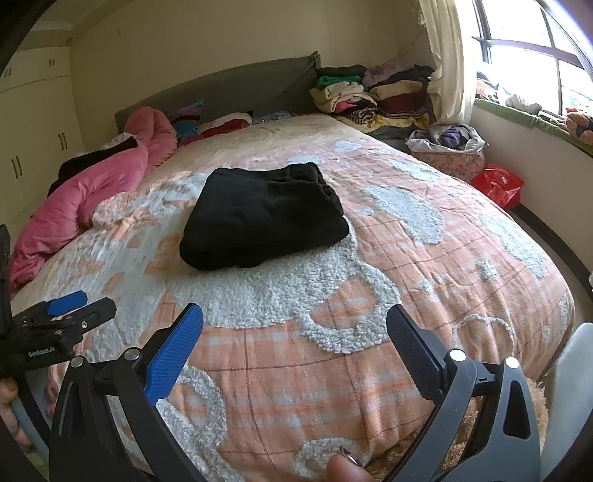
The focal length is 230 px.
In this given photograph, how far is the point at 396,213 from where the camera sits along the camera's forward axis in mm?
296

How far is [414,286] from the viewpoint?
0.647 feet

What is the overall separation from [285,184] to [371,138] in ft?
2.12

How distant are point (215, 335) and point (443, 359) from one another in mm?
184

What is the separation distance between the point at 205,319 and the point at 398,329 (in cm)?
17.7

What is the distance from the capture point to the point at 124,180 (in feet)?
2.12

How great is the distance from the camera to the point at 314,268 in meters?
0.24

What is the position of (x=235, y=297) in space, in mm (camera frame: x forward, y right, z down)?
(221, -60, 55)

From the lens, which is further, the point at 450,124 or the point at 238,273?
the point at 450,124

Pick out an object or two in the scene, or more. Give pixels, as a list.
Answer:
- red bag [498,183]
- pink duvet [92,193]

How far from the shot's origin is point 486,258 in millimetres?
204

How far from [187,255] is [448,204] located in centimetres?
38.5

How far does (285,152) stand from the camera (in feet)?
2.33

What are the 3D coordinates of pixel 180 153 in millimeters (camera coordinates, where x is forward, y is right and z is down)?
(1228, -724, -565)

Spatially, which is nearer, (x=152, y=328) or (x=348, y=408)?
(x=348, y=408)

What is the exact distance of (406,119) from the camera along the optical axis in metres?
1.39

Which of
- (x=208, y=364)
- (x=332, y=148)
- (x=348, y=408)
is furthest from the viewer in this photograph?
(x=332, y=148)

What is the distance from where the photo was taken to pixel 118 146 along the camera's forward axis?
753mm
